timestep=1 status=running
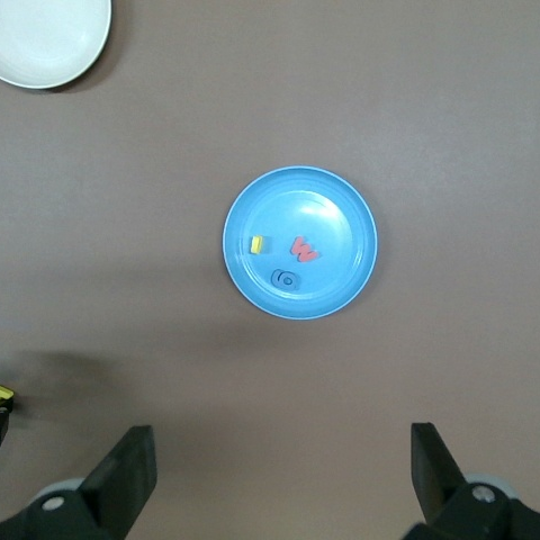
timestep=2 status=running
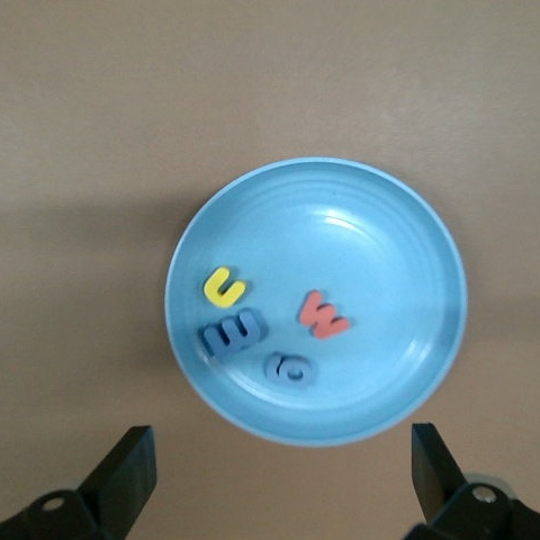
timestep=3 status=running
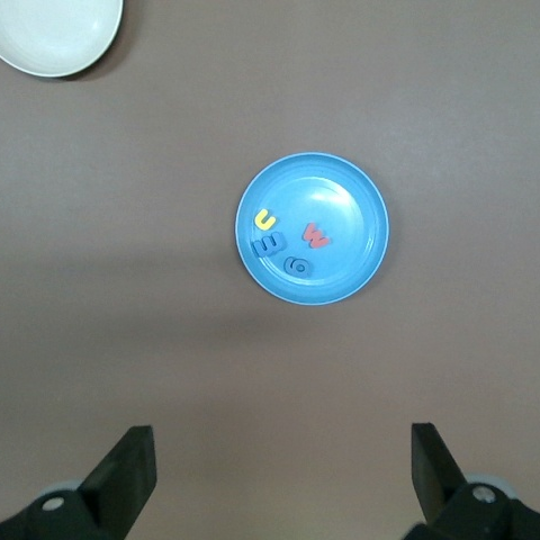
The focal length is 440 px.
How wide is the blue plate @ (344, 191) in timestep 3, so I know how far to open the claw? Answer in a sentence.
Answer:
The blue plate @ (344, 191) in timestep 3 is approximately 20.0 centimeters in width.
